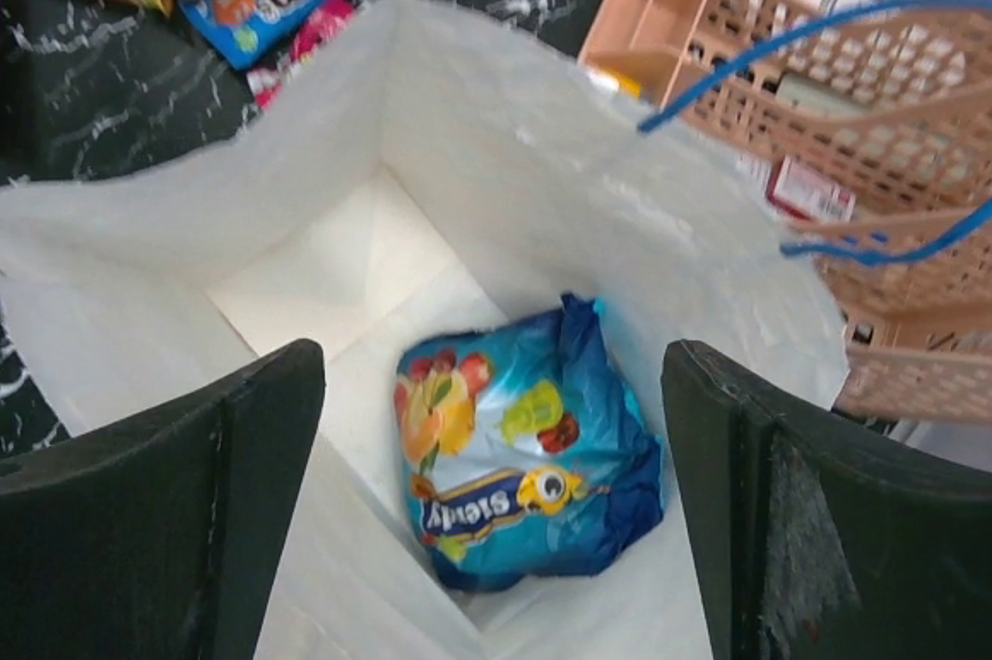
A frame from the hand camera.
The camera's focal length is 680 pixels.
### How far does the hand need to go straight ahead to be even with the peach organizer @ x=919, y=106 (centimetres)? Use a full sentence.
Looking down the gripper's axis, the fingertips are behind the peach organizer @ x=919, y=106 by 25.1 cm.

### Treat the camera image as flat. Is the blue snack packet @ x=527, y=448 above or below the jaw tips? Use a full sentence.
In the camera image, the blue snack packet @ x=527, y=448 is below the jaw tips.

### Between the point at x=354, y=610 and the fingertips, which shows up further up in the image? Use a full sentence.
The fingertips are further up in the image.

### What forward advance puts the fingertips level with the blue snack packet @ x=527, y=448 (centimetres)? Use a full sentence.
The approach-axis offset between the TCP and the blue snack packet @ x=527, y=448 is 9.2 cm.

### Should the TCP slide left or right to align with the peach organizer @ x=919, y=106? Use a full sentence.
Relative to the end effector, the peach organizer @ x=919, y=106 falls on the right.

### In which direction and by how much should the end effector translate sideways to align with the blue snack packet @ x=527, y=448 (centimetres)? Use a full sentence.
The off-center distance of the blue snack packet @ x=527, y=448 from the gripper centerline is 0.7 cm right.

